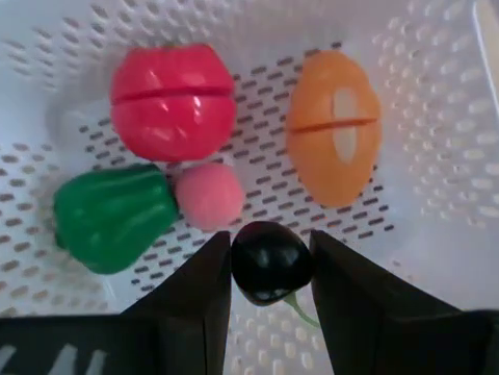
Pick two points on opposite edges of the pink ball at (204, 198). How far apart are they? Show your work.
Physical size ~ 3.1 cm
Edges: (179, 207), (240, 186)
Size in pixels = sqrt((240 - 179)**2 + (207 - 186)**2) = 65 px
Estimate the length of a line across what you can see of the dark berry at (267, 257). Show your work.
Physical size ~ 2.4 cm
Edges: (248, 224), (288, 294)
Size in pixels = sqrt((288 - 248)**2 + (294 - 224)**2) = 81 px
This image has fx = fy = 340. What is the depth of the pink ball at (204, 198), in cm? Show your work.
Depth = focal length * physical size / size in pixels = 340 * 3.1 / 65 = 16.2 cm
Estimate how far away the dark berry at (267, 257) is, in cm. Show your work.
Depth = focal length * physical size / size in pixels = 340 * 2.4 / 81 = 10.1 cm
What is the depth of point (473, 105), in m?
0.116
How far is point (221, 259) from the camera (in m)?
0.084
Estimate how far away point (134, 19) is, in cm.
12.6
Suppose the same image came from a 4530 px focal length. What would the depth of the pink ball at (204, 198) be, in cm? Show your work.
Depth = focal length * physical size / size in pixels = 4530 * 3.1 / 65 = 216.0 cm
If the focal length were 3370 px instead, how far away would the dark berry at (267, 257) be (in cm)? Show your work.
Depth = focal length * physical size / size in pixels = 3370 * 2.4 / 81 = 99.9 cm
